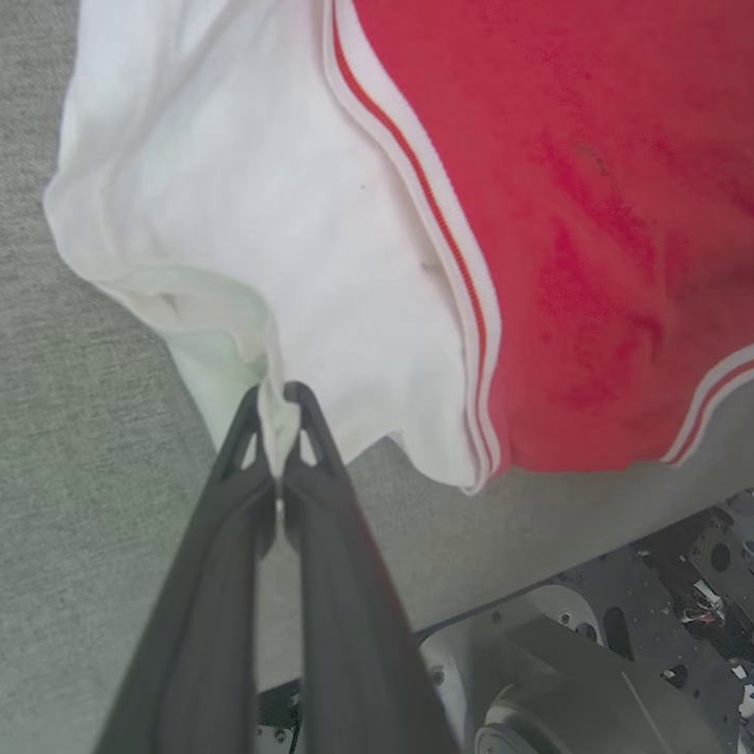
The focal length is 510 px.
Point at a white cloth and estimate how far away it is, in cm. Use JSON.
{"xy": [229, 207], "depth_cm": 12.9}
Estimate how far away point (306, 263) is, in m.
0.135
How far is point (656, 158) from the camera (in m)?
0.163
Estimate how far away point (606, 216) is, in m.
0.156
